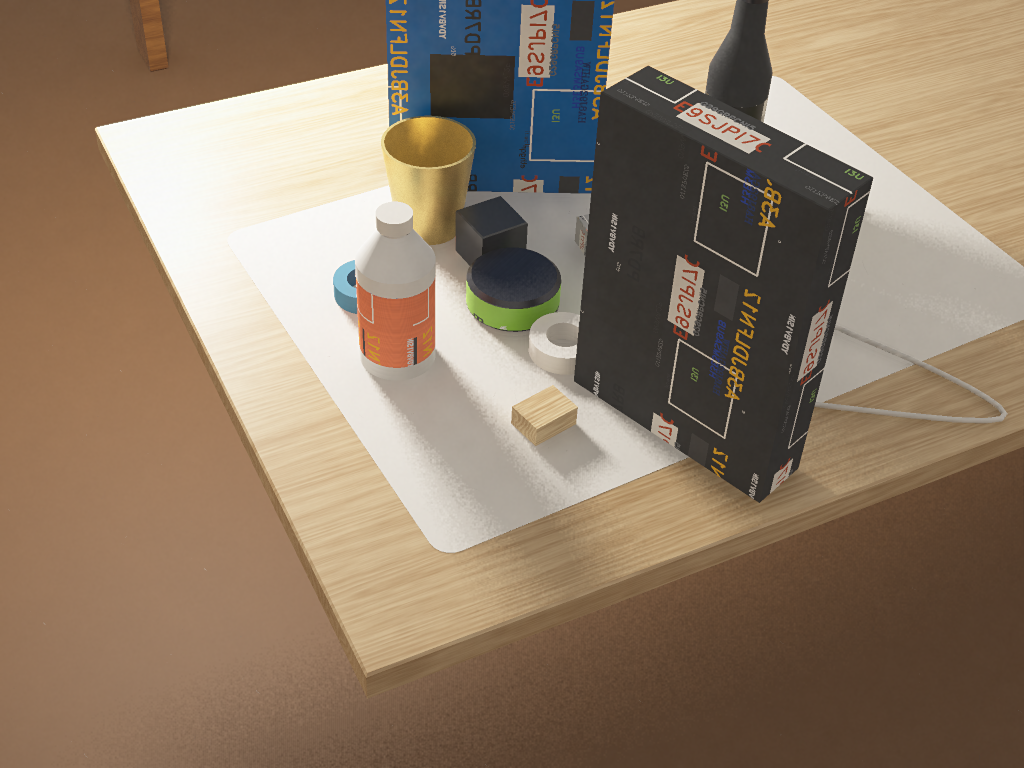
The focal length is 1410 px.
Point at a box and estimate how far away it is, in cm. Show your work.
Position in the image: (713, 276)
Edges: (586, 253), (836, 318)
Size in the image = √((836 − 586)² + (318 − 253)²) = 258 px
Actual size ≈ 20.4 cm
Distance = focal length × actual size ÷ size in the image = 1410 × 20.4 ÷ 258 = 111.5 cm
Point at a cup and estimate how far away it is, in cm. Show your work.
Position in the image: (429, 184)
Edges: (386, 171), (467, 186)
Size in the image = √((467 − 386)² + (186 − 171)²) = 82 px
Actual size ≈ 7.5 cm
Distance = focal length × actual size ÷ size in the image = 1410 × 7.5 ÷ 82 = 129.0 cm
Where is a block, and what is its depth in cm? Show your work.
Position in the image: (544, 415)
Edges: (518, 429), (570, 400)
Size in the image = √((570 − 518)² + (429 − 400)²) = 60 px
Actual size ≈ 5.0 cm
Distance = focal length × actual size ÷ size in the image = 1410 × 5.0 ÷ 60 = 117.5 cm
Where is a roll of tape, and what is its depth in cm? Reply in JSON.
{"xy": [549, 351], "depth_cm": 121.2}
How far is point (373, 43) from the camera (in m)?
2.823
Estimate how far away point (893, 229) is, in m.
1.389
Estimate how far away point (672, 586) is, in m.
1.851
